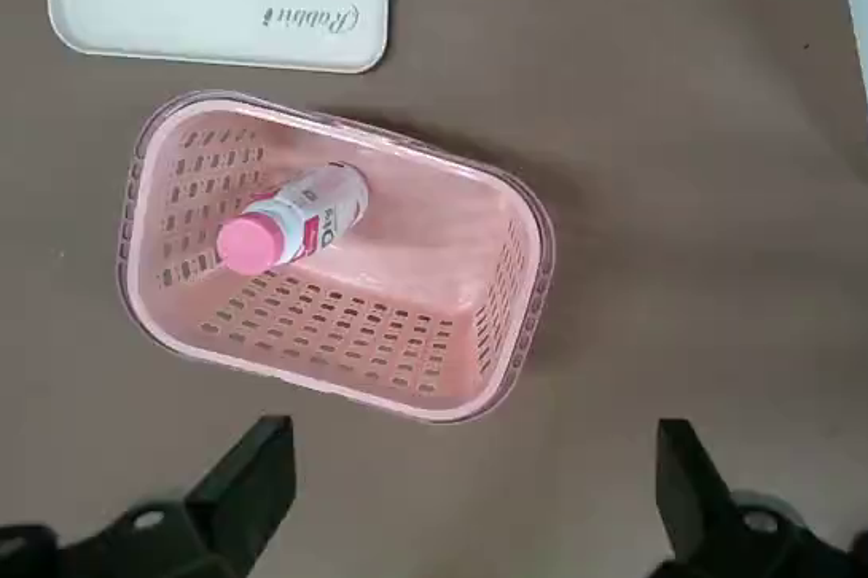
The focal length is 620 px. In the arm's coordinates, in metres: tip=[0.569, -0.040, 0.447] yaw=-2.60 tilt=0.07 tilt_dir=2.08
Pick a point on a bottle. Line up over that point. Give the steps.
Bottle: pixel (295, 218)
Spot straight below the gripper: (512, 188)
Offset right in the image ≈ -0.146 m
Offset up in the image ≈ 0.004 m
Image right, in the arm's axes = (cos(yaw), sin(yaw)) = (cos(-2.60), sin(-2.60)) = (-0.857, -0.516)
Image up, in the arm's axes = (-sin(yaw), cos(yaw)) = (0.516, -0.857)
Move = offset right × image right + offset up × image up = -0.146 × (-0.857, -0.516) + 0.004 × (0.516, -0.857) = (0.127, 0.072) m
Goal = tip + move = (0.569, -0.040) + (0.127, 0.072) = (0.696, 0.032) m
Length of the move = √(0.127² + 0.072²) = 0.146 m
Lined up before the move (within 0.02 m)? 0.146 ≥ 0.02, so no
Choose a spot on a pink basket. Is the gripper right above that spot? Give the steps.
Pink basket: pixel (408, 320)
Spot straight below the gripper: (512, 188)
Offset right in the image ≈ -0.099 m
Offset up in the image ≈ -0.121 m
Image right, in the arm's axes = (cos(yaw), sin(yaw)) = (cos(-2.60), sin(-2.60)) = (-0.857, -0.516)
Image up, in the arm's axes = (-sin(yaw), cos(yaw)) = (0.516, -0.857)
Move = offset right × image right + offset up × image up = -0.099 × (-0.857, -0.516) + (-0.121) × (0.516, -0.857) = (0.022, 0.155) m
Goal = tip + move = (0.569, -0.040) + (0.022, 0.155) = (0.591, 0.115) m
Length of the move = √(0.022² + 0.155²) = 0.157 m
Lined up (within 0.02 m)? 0.157 ≥ 0.02, so no
